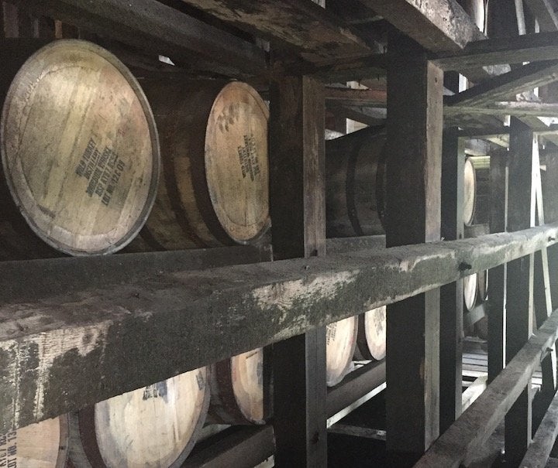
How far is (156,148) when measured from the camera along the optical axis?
6.47 ft

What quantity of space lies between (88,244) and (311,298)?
811 mm

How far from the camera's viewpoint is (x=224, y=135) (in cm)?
231

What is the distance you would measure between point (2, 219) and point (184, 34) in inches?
39.0

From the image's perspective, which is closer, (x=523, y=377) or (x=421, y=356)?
(x=421, y=356)

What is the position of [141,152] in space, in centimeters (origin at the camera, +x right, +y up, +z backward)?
(-48, 29, -192)

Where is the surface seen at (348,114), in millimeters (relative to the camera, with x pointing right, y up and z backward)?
(544, 935, -4270)

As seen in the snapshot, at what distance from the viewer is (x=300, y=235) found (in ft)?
8.64

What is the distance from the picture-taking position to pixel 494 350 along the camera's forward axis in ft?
17.4

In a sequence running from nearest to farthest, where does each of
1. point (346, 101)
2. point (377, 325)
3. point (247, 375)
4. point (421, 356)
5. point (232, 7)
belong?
point (232, 7) → point (421, 356) → point (247, 375) → point (346, 101) → point (377, 325)

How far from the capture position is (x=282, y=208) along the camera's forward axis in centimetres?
265

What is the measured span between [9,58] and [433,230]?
5.65 feet

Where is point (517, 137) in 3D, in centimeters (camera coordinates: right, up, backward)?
(199, 81, -456)

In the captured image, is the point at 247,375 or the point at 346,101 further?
the point at 346,101

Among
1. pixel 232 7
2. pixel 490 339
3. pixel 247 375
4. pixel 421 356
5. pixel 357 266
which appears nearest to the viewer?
pixel 357 266

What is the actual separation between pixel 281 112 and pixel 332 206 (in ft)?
3.48

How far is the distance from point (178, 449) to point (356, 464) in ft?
7.57

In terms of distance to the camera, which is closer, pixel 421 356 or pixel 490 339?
pixel 421 356

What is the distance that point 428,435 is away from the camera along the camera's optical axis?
2.36 meters

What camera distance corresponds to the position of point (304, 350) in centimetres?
268

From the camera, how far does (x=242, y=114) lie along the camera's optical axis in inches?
95.6

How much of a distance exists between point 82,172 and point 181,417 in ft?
4.15

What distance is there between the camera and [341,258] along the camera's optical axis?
1.54 m
